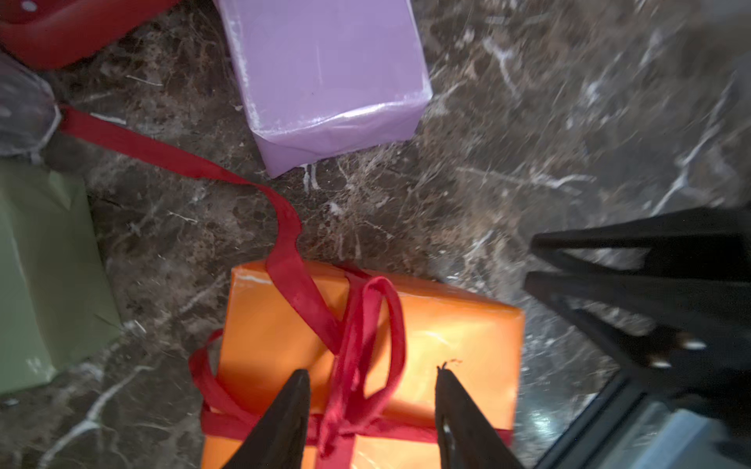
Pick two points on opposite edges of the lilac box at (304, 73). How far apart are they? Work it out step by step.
True span ≈ 12.6 cm
Edge pixels: (240, 90), (420, 43)
Apparent span = √((420 − 240)² + (90 − 43)²) = 186 px
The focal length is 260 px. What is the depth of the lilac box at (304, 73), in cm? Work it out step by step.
Depth = focal length × true span ÷ apparent span = 260 × 12.6 ÷ 186 = 17.6 cm
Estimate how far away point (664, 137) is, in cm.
32.4
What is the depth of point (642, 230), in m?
0.136
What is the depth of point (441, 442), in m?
0.086
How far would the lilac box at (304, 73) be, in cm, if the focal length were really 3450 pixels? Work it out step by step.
Depth = focal length × true span ÷ apparent span = 3450 × 12.6 ÷ 186 = 233.7 cm
